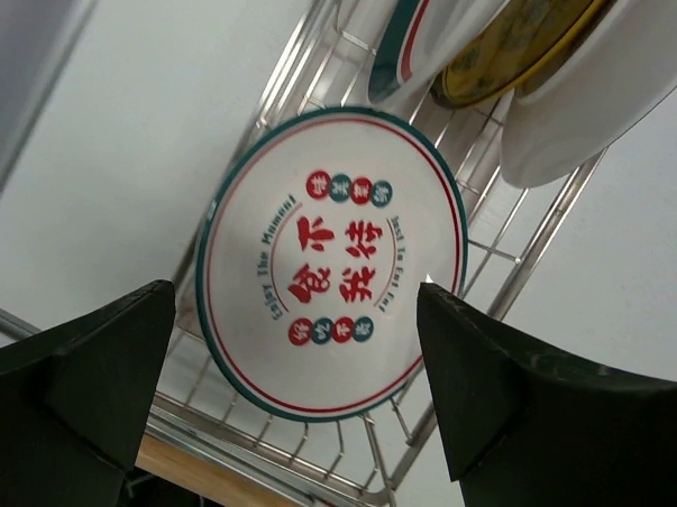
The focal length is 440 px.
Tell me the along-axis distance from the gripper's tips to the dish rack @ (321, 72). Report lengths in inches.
9.8

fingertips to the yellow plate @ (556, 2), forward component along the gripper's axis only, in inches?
6.2

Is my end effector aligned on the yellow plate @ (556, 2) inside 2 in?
no

